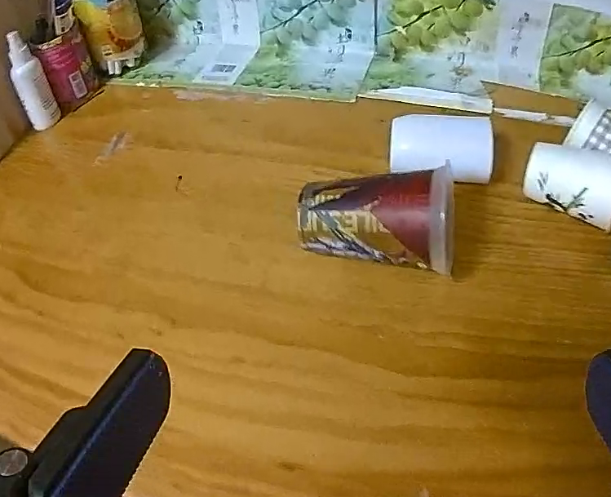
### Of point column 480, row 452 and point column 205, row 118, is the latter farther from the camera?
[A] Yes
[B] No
A

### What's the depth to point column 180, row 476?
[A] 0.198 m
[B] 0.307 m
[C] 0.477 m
B

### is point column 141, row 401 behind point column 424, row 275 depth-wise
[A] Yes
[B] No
B

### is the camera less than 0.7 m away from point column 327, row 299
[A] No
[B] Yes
B

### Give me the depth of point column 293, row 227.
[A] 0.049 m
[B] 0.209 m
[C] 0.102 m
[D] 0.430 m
D

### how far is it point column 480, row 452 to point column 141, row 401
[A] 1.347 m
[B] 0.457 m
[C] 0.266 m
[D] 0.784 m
C

